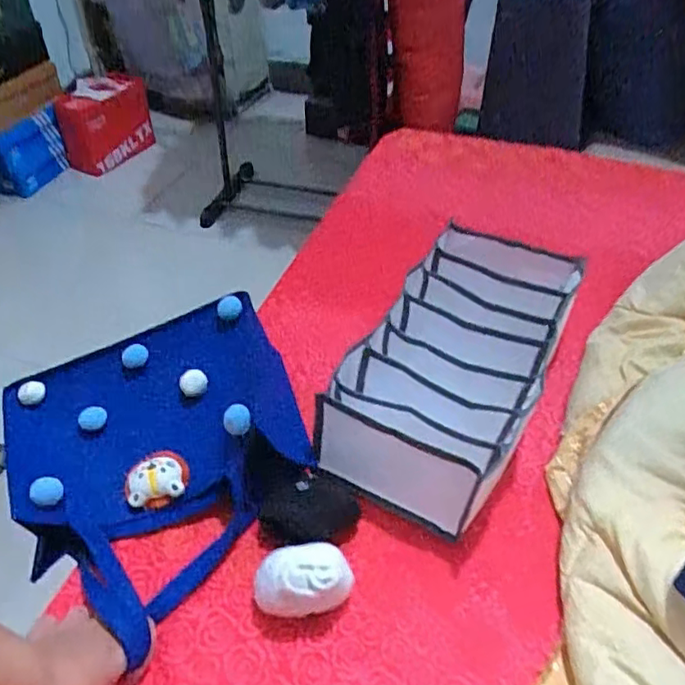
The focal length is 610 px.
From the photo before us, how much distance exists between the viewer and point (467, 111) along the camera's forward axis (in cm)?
204.5

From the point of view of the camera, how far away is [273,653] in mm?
519

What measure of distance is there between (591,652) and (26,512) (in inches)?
19.49

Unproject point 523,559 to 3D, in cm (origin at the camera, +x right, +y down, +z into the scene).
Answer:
(17.6, 21.0, 59.0)

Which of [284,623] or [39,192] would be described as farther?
[39,192]

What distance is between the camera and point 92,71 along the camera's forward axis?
206.9 cm

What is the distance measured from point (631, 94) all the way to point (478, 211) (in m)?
0.591

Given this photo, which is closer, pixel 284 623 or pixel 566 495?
pixel 284 623

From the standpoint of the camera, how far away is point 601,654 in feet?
1.590

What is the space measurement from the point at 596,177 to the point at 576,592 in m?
0.893

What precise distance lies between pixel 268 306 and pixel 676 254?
1.758 ft

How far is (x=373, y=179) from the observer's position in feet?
3.782

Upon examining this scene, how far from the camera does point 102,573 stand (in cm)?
52.6

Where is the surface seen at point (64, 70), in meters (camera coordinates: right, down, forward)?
(-0.967, -0.947, 2.118)

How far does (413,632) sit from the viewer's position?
53.6cm

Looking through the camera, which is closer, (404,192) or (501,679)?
(501,679)

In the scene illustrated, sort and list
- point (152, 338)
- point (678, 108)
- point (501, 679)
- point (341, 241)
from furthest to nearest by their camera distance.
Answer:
point (678, 108)
point (341, 241)
point (152, 338)
point (501, 679)

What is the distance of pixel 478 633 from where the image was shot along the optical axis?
0.538 meters

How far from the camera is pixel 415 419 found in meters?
0.579

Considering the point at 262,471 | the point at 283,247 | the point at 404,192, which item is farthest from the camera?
the point at 283,247

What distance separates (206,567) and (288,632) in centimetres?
9.5

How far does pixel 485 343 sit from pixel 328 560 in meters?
0.307

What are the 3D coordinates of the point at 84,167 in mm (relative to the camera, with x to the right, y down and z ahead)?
(-872, -592, 2061)
